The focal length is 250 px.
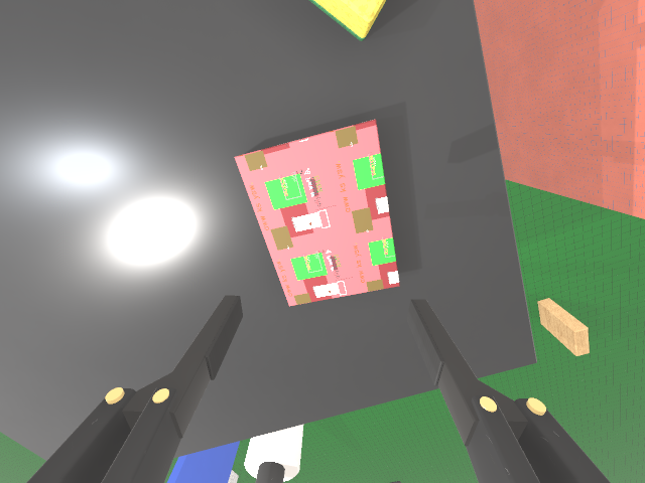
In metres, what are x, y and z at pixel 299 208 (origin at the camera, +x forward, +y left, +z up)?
(0.221, 0.020, 0.029)

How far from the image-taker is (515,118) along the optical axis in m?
0.653

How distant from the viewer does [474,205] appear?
23.9 centimetres

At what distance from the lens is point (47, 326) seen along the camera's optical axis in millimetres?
317

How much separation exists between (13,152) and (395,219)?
36.1 cm

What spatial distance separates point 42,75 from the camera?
0.671 ft

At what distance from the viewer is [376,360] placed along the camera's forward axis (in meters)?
0.326

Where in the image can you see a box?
(325, 213)

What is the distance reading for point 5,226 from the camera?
0.262 m

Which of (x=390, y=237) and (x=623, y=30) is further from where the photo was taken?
(x=623, y=30)

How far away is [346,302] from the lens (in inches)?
11.38

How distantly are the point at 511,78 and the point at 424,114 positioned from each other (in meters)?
0.626

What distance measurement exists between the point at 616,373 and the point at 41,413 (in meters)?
2.692

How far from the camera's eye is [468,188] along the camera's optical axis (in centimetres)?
23.2

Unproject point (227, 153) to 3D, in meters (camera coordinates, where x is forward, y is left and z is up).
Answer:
(0.225, 0.086, 0.079)

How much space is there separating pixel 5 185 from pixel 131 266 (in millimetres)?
131

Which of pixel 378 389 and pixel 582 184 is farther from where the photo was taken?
pixel 582 184

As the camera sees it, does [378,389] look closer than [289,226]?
No
